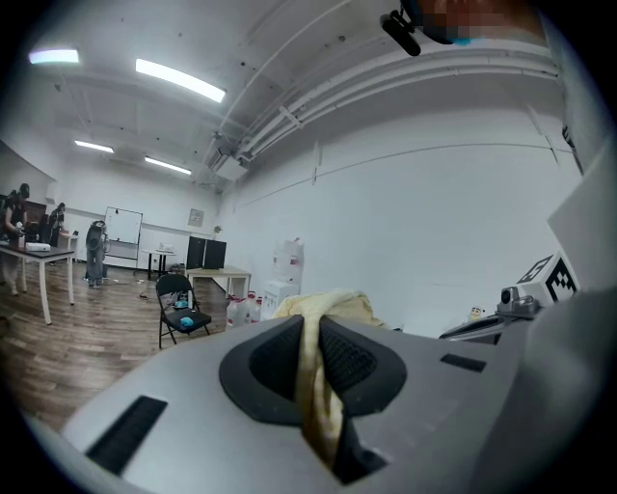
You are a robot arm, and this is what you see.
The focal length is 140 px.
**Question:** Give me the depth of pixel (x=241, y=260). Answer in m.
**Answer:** Close to 2.723 metres.

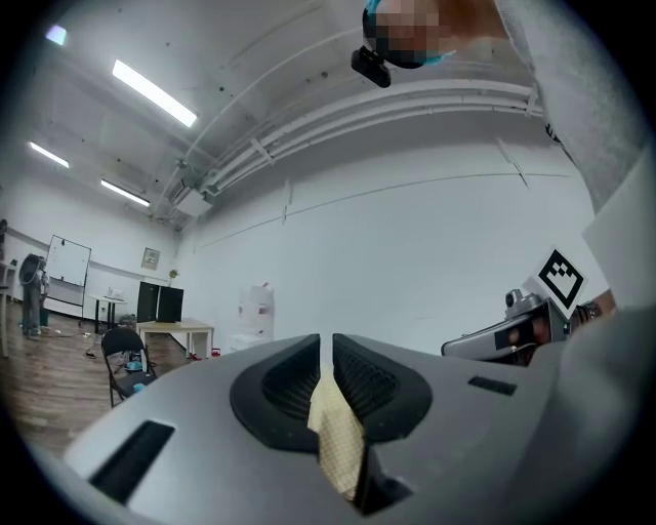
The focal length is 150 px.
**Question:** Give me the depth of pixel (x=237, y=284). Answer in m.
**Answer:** Close to 1.787 metres.

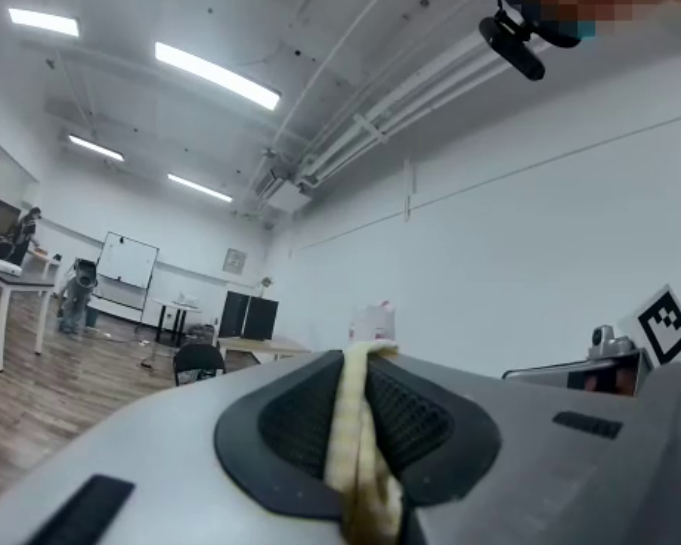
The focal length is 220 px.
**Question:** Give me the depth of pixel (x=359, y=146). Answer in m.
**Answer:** Close to 1.901 metres.

